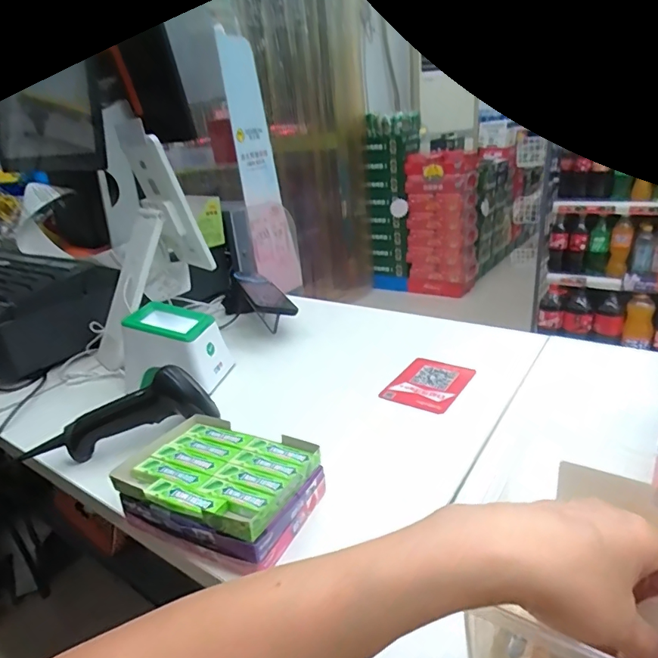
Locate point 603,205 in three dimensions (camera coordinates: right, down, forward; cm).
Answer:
(118.0, -53.2, 205.7)

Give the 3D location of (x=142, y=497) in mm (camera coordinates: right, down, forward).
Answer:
(-168, 152, 432)

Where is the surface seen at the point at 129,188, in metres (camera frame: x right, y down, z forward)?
(-0.445, -0.313, 1.066)

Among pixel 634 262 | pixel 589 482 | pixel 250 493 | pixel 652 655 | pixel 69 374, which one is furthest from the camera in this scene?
pixel 634 262

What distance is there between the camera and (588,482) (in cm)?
33.5

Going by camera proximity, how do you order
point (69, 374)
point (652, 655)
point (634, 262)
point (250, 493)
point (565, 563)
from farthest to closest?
point (634, 262)
point (69, 374)
point (250, 493)
point (652, 655)
point (565, 563)

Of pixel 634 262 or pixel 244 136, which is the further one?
pixel 634 262

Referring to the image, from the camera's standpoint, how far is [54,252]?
0.981 metres

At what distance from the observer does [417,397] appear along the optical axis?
632 mm

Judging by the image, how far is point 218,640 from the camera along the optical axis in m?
0.210

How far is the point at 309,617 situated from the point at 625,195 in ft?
7.659

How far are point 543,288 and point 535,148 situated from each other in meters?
0.648

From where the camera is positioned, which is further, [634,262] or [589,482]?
[634,262]

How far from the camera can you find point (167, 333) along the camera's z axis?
0.683 m

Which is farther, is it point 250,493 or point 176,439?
point 176,439

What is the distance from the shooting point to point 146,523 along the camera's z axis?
0.448m

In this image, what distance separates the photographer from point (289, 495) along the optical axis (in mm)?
420

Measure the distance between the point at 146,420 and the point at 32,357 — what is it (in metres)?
0.433

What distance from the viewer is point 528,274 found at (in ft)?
7.737

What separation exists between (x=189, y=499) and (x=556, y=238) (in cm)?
223.0

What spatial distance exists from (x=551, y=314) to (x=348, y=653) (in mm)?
2350

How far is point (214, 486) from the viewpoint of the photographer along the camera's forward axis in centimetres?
43.4

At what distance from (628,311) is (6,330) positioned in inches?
89.64
